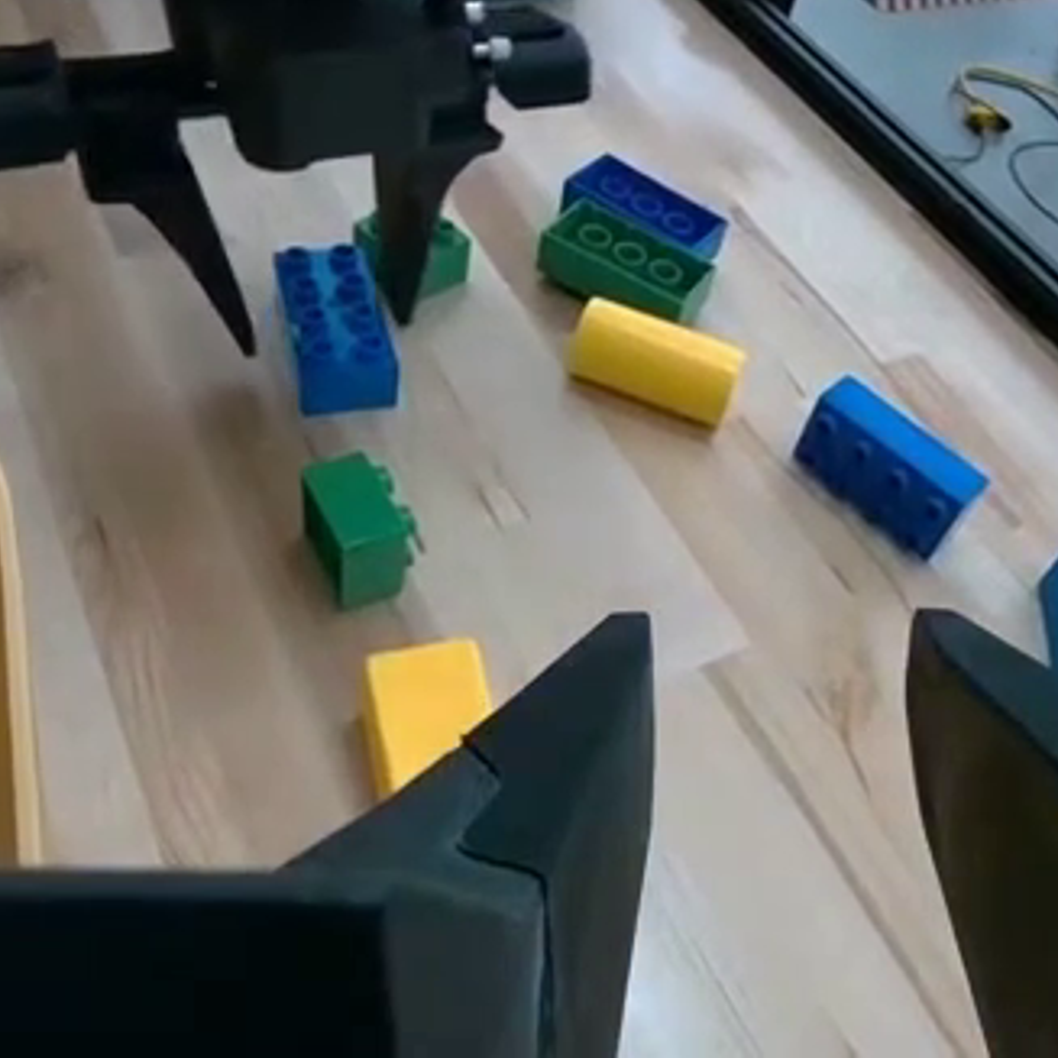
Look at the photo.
If the yellow block seen at (x=642, y=357) were picked up and set down at the blue block seen at (x=878, y=461), it would have traveled across the image to the right.
Horizontally in the image, the blue block seen at (x=878, y=461) is, relative to the green brick seen at (x=606, y=260), to the right.
In this shot, the vertical image direction of the green brick seen at (x=606, y=260) with respect to the blue block seen at (x=878, y=461) is up.
